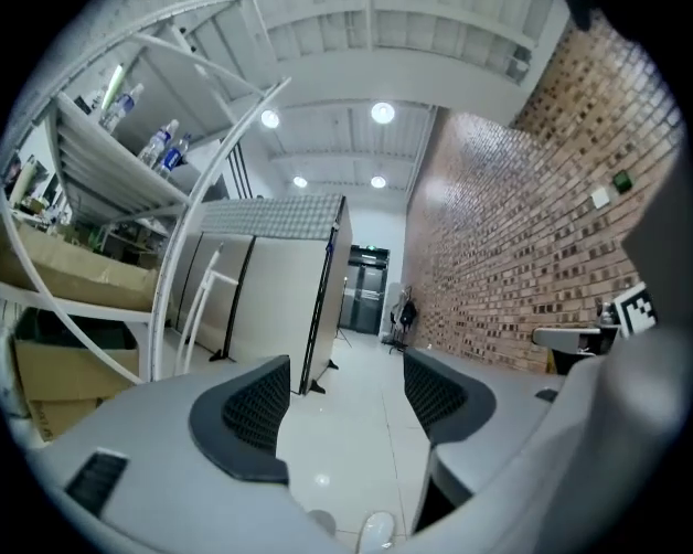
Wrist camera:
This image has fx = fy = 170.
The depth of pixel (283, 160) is 17.5 ft.
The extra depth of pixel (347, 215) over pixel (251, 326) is 0.9 ft.
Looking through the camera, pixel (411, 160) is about 15.6 ft away.
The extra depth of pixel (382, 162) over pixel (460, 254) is 10.6 ft.
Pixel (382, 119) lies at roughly 9.4 ft from the camera.
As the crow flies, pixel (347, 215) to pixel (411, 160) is 16.5 ft.
